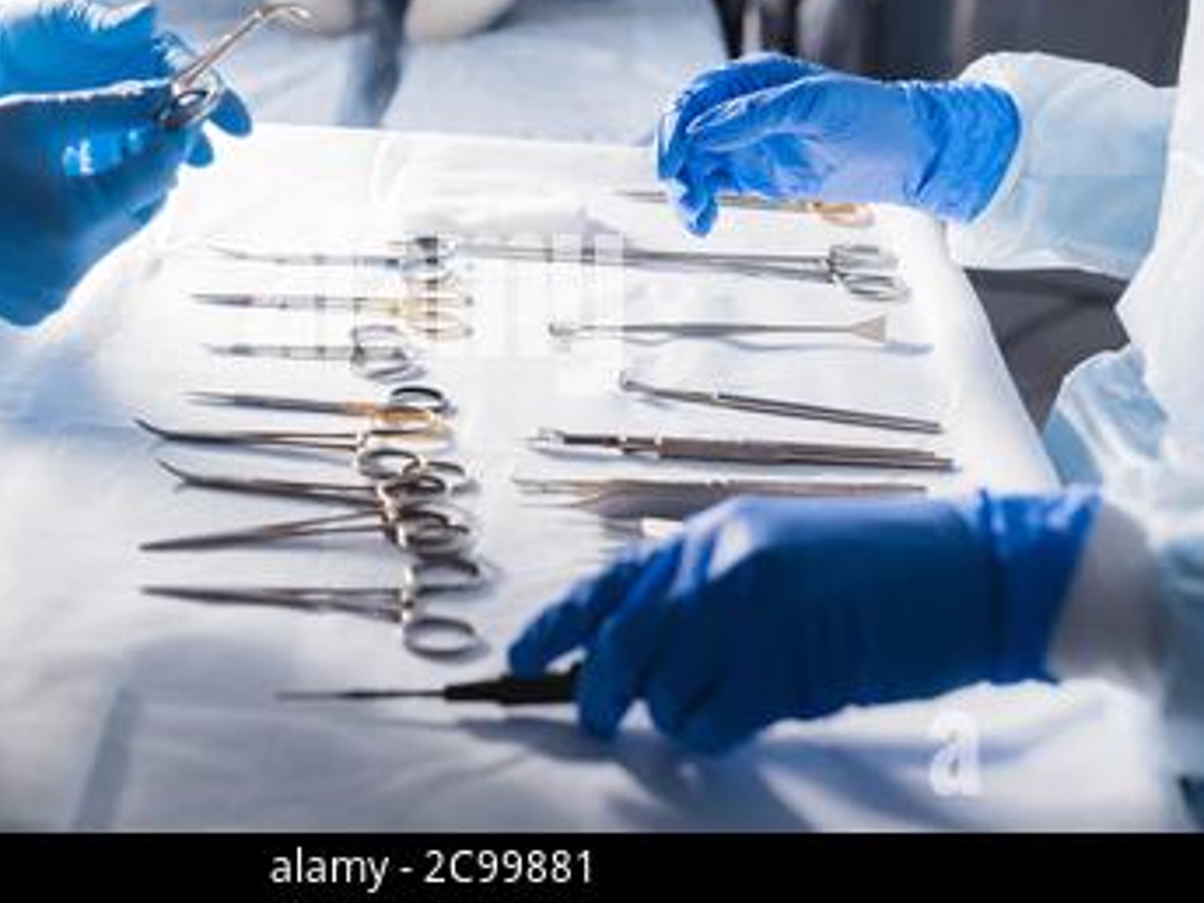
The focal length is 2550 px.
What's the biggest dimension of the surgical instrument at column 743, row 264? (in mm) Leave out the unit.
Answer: 214
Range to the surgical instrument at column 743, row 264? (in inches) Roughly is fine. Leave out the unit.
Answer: 48
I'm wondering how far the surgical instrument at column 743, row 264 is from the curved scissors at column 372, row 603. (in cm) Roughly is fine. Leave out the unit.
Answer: 36
